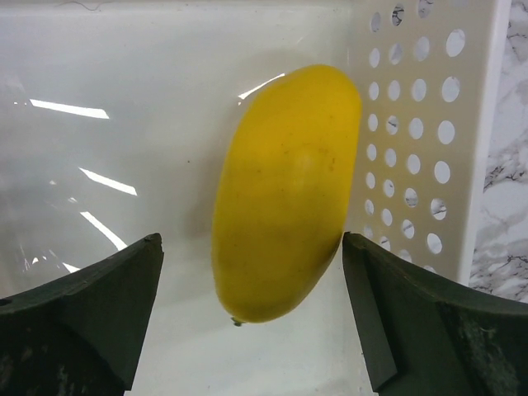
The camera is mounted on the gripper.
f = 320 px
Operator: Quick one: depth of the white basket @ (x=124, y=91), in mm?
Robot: Close to 151 mm.
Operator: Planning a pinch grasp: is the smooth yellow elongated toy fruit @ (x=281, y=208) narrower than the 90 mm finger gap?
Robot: Yes
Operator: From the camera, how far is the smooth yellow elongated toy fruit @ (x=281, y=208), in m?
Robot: I'd estimate 0.122 m.
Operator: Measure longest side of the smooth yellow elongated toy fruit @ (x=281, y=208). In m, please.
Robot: It comes to about 0.108 m.
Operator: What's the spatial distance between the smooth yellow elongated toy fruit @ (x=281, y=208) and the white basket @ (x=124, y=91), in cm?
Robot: ~9.5 cm
